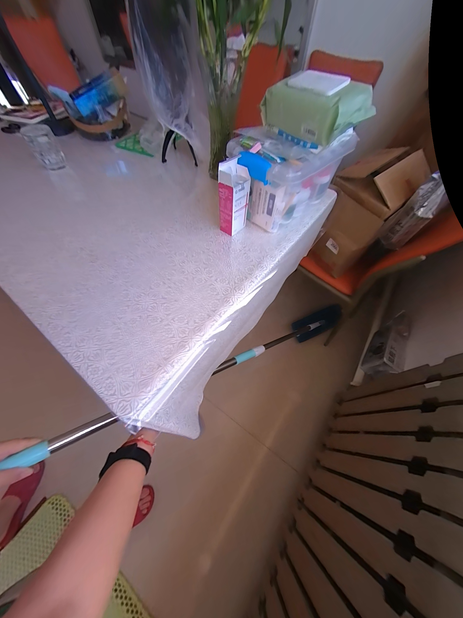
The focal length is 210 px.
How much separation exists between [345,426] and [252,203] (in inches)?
29.27

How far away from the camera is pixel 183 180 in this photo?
0.690 meters

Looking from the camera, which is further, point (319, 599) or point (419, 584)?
point (319, 599)

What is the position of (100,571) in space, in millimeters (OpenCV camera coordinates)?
(-141, 282, 221)

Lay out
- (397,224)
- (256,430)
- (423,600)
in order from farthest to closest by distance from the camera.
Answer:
(256,430)
(397,224)
(423,600)

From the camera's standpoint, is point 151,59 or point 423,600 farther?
point 151,59

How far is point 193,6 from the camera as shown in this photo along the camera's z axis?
41.8 centimetres

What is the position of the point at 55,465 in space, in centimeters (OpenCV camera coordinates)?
(-99.7, 88.9, 116.7)

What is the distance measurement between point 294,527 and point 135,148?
1.350 meters

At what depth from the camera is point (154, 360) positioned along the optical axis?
34.7cm

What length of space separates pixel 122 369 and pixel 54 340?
0.141 m

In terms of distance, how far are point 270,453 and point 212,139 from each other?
6.480ft

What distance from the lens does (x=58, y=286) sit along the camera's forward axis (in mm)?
428

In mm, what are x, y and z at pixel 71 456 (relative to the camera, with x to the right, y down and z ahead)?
(-946, 867, 1214)

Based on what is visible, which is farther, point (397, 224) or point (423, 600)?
point (397, 224)

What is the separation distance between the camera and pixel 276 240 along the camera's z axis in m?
0.520

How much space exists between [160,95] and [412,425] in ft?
3.159

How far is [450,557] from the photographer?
0.266 m

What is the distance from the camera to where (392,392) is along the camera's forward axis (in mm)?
558

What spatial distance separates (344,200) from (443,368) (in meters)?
0.548

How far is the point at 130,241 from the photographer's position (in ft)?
1.655

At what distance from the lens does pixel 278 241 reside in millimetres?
518

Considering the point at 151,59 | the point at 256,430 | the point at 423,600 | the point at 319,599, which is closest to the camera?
the point at 423,600
